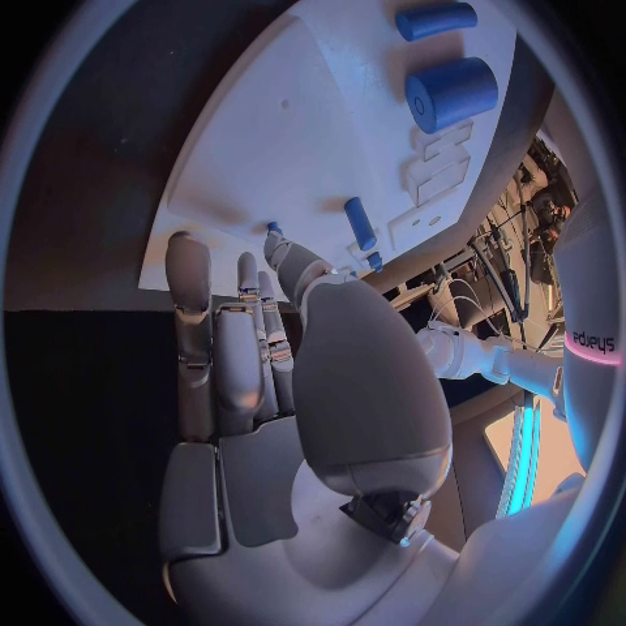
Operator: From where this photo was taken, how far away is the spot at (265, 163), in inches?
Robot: The depth is 3.8 inches.
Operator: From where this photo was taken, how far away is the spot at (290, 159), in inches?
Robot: The depth is 4.0 inches.
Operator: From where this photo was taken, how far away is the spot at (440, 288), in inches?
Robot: The depth is 48.7 inches.
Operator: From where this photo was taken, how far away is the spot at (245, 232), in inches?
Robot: The depth is 5.6 inches.
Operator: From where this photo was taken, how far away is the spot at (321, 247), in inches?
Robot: The depth is 8.6 inches.
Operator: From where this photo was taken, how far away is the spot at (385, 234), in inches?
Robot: The depth is 9.5 inches.
